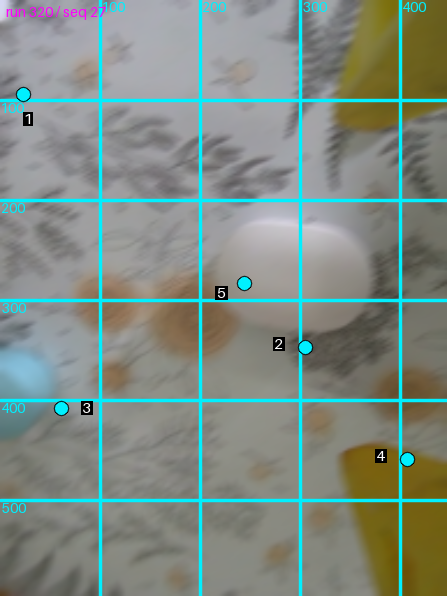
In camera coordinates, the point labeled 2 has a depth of 17 centimetres.
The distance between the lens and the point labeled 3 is 19 centimetres.
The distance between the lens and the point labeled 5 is 14 centimetres.
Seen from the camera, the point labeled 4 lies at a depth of 9 centimetres.
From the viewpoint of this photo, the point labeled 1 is 15 centimetres away.
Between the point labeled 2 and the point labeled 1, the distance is 16 centimetres.
